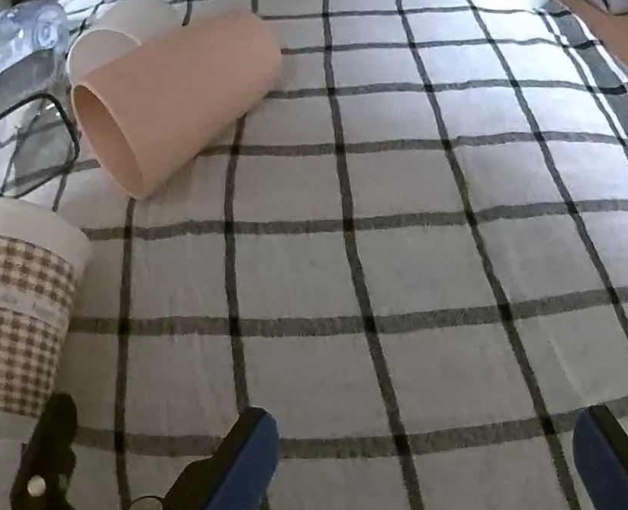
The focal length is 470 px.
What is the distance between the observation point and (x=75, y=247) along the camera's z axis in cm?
20.2

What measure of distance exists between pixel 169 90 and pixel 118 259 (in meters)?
0.087

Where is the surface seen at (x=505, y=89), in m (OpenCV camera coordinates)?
(0.119, -0.110, 0.274)

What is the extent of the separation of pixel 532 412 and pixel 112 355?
0.610 feet

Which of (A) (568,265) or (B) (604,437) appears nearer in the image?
(B) (604,437)

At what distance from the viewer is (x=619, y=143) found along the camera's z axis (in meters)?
0.241

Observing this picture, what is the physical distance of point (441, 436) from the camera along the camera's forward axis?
16.6 cm

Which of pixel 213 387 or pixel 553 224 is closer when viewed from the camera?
pixel 213 387

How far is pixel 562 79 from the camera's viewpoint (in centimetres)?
27.8

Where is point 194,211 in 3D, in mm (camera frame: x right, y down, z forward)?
(-63, -23, 240)

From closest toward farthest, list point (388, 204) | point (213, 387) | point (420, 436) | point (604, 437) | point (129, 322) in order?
point (604, 437), point (420, 436), point (213, 387), point (129, 322), point (388, 204)

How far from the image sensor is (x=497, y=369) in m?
0.177

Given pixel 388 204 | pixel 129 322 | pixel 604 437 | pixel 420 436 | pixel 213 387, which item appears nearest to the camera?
pixel 604 437

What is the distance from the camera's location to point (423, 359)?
184 millimetres

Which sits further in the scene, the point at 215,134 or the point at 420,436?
the point at 215,134

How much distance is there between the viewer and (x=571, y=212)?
21.6 centimetres

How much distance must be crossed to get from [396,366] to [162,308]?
0.110 meters

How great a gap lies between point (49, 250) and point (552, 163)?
26.0 cm

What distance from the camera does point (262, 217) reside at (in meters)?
0.233

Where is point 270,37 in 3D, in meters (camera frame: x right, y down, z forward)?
(-0.030, -0.123, 0.248)

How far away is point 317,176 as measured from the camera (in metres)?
0.244

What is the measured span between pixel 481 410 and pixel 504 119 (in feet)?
0.578
